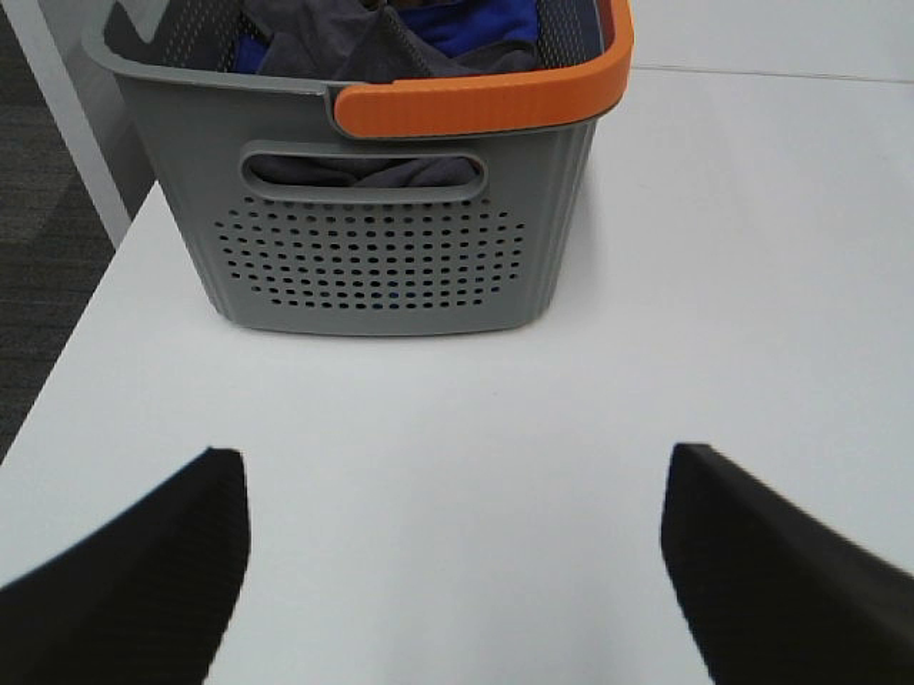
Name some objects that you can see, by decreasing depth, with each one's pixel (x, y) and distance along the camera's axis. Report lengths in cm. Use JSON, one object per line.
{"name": "blue cloth", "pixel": [249, 53], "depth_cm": 54.5}
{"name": "dark gray cloth", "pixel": [339, 40], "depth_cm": 52.0}
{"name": "gray plastic laundry basket", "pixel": [486, 253], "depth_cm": 40.0}

